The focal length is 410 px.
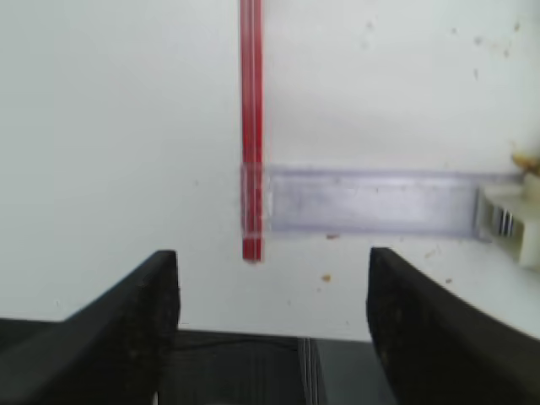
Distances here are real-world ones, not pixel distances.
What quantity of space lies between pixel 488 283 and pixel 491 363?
0.190 metres

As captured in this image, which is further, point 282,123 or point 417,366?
point 282,123

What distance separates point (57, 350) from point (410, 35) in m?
0.189

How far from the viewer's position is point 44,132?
0.729ft

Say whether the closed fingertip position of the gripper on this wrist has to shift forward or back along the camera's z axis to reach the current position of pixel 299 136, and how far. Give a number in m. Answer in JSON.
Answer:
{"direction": "forward", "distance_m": 0.092}

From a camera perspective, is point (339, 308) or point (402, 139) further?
point (339, 308)

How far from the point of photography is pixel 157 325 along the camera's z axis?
0.101 meters

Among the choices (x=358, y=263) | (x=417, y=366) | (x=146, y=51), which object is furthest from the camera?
(x=358, y=263)

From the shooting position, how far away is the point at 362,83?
8.00 inches

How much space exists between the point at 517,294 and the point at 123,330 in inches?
8.81

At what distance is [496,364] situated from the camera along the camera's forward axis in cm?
6.1

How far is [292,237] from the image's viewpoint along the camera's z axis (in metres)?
0.229

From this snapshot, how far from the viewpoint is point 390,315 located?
101 millimetres

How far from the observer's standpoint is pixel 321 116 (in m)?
0.209

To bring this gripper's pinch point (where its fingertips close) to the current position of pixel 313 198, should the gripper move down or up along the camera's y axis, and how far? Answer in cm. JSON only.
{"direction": "up", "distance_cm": 2.0}

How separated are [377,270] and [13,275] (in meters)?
0.232

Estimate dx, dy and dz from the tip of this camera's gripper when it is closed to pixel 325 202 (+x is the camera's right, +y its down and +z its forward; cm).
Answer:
(2.8, -1.7, 10.1)

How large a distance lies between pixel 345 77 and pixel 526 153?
0.097 meters

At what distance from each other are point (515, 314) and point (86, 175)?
9.85 inches

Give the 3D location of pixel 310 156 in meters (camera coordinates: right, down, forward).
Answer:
(0.020, -0.014, 0.215)

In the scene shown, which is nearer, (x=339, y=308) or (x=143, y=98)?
(x=143, y=98)

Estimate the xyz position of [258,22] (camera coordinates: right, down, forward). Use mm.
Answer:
(-6, -77, 199)

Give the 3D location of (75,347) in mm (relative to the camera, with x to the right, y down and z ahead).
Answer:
(-33, 27, 70)

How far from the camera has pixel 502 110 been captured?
20.2 centimetres

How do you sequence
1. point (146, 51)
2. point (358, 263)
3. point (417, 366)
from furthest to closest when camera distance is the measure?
point (358, 263) > point (146, 51) > point (417, 366)

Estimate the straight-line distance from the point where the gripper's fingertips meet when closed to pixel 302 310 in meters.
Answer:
0.131

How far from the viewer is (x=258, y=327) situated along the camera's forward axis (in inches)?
9.76
